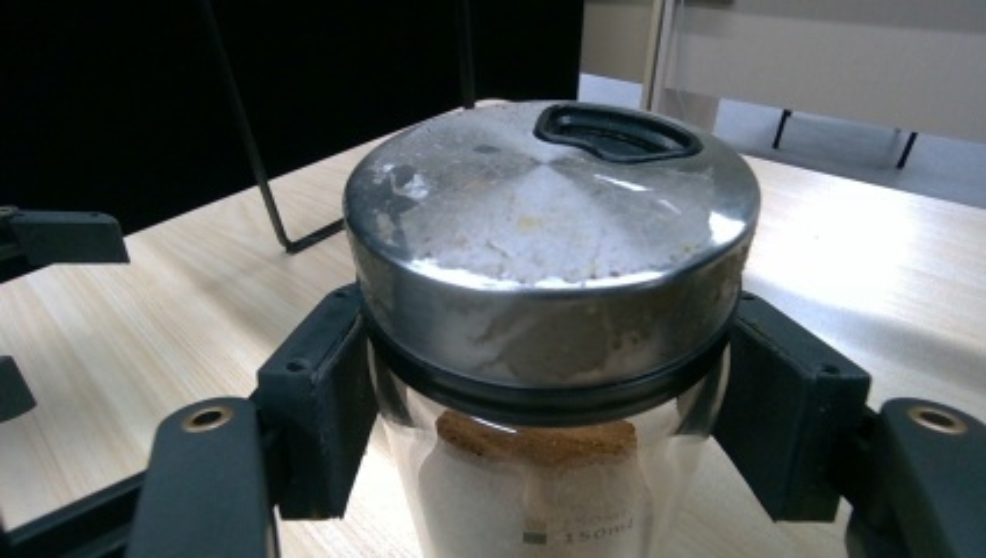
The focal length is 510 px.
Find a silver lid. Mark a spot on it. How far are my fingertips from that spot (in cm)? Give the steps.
Where the fingertips would meet: pixel (531, 317), depth ≈ 11.2 cm
Silver lid: pixel (549, 256), depth ≈ 4.7 cm
Ahead = object depth - fingertip depth = 4.7 - 11.2 = -6.5 cm
Right of the fingertips ≈ -0.4 cm
Down from the fingertips ≈ -1.0 cm
Distance = √(ahead² + right² + down²) = √((-6.5)² + (-0.4)² + (-1.0)²) = 6.6 cm
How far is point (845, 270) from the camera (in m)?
0.319
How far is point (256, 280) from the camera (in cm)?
33.5
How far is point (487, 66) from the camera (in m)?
1.188
